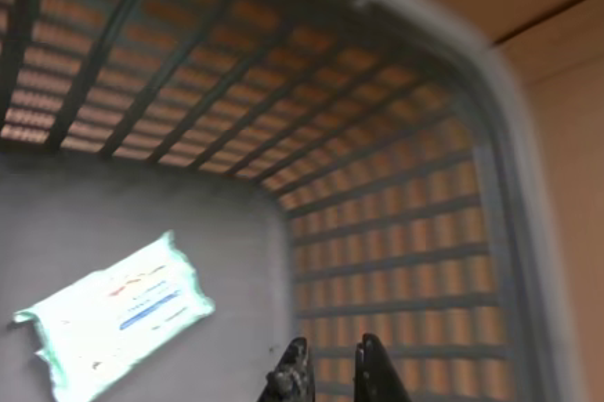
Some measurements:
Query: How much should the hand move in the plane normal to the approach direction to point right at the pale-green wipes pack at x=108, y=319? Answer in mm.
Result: Left 173 millimetres and down 155 millimetres
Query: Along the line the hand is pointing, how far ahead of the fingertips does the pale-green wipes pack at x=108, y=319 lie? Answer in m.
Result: About 0.191 metres
